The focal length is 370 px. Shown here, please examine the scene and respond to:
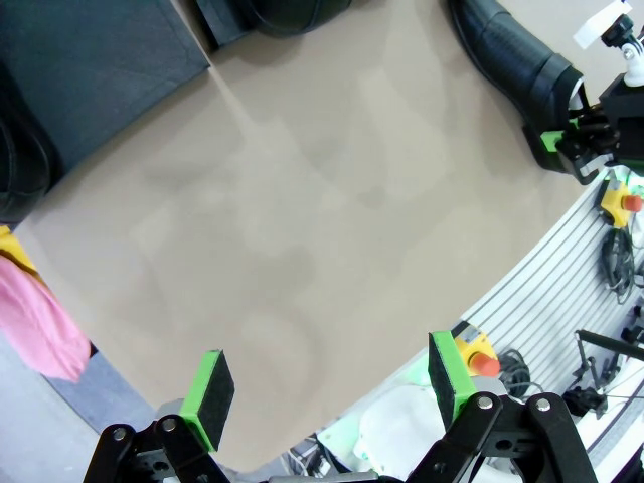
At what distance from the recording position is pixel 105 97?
0.722 feet

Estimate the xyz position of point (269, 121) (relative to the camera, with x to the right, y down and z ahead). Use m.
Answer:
(-0.052, -0.116, 0.321)

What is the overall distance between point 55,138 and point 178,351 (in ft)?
0.754

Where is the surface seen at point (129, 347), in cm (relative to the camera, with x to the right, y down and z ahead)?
(-19.7, 10.1, 32.1)

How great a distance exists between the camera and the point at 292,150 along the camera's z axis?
13.05 inches

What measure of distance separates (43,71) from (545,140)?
0.491 meters

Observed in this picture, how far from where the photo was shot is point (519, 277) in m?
0.604

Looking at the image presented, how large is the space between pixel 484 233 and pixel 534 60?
209mm

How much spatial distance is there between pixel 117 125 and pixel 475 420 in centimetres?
28.0

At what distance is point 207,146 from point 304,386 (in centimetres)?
26.5

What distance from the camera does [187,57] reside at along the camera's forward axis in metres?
0.233

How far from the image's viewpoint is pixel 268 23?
0.697 ft

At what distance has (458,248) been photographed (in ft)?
1.295

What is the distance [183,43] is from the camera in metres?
0.227

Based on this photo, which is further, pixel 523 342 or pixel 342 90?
pixel 523 342

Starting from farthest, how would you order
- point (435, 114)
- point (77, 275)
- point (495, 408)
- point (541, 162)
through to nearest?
point (541, 162), point (435, 114), point (77, 275), point (495, 408)

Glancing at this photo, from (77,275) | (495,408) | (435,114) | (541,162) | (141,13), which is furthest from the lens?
(541,162)

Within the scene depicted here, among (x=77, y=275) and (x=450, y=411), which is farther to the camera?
(x=77, y=275)

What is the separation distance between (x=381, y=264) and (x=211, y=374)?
27.2 cm

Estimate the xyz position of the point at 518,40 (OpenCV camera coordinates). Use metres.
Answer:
(0.209, -0.223, 0.311)

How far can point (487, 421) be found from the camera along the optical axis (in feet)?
0.279

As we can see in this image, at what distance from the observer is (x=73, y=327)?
2.257 ft
